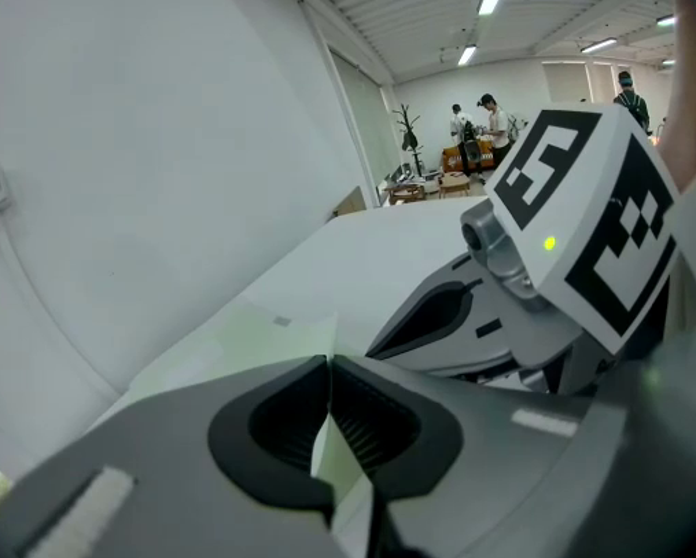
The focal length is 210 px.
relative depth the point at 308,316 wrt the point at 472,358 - 0.275 meters
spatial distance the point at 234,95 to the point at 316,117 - 0.597 meters
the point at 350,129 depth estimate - 1.408 meters
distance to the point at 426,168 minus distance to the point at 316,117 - 3.276 meters
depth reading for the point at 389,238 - 0.500 meters
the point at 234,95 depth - 0.503 meters
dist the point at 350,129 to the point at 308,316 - 1.639 meters
